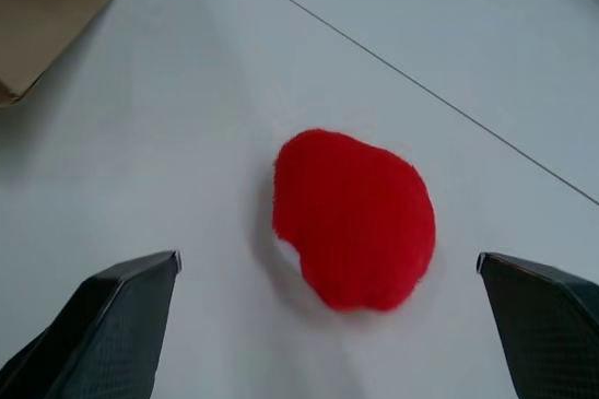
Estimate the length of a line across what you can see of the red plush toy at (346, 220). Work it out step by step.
Actual span ≈ 6.3 cm
Edges: (272, 217), (435, 225)
Apparent span = sqrt((435 - 272)^2 + (225 - 217)^2) = 163 px
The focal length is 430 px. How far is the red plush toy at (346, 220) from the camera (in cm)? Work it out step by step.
Distance from the camera = focal length * actual span / apparent span = 430 * 6.3 / 163 = 16.6 cm
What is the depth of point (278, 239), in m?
0.184
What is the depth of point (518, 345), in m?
0.084
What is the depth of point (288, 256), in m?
0.180
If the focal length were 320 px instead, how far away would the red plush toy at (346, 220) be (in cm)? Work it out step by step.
Distance from the camera = focal length * actual span / apparent span = 320 * 6.3 / 163 = 12.4 cm
